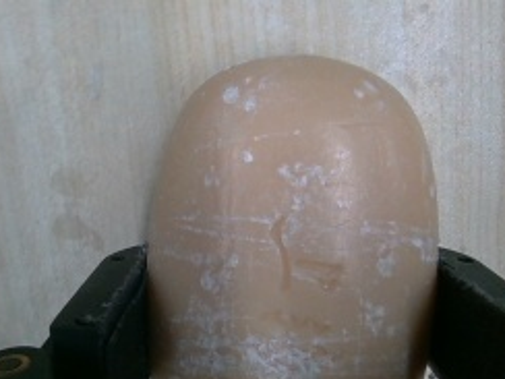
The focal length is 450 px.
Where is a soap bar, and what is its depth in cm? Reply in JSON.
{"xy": [292, 222], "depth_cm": 7.1}
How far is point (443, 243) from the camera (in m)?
0.109
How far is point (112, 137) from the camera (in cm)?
10.6
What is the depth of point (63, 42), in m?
0.103
